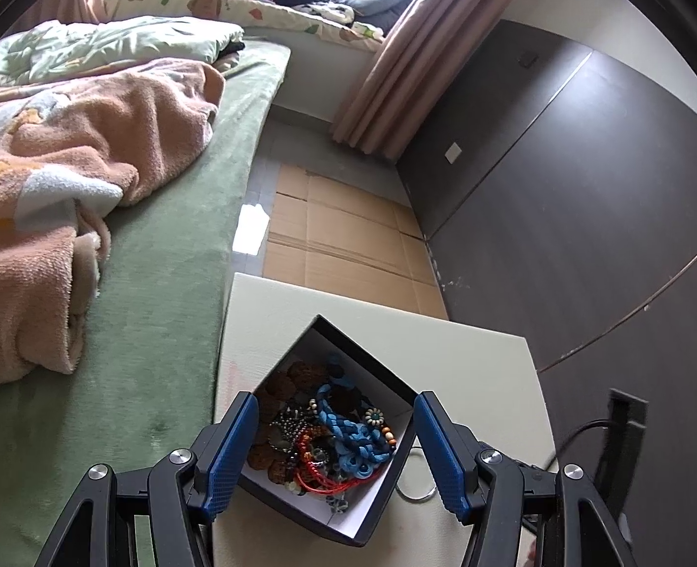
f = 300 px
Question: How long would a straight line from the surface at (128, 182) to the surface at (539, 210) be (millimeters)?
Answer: 1016 mm.

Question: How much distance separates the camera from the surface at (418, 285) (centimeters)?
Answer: 112.9 cm.

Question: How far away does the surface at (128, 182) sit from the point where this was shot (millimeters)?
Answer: 218 mm.

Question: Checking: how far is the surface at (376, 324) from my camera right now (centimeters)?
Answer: 30.6 cm.

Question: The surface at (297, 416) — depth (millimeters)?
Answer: 186 mm.

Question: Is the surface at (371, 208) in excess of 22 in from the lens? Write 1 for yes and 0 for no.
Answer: 1

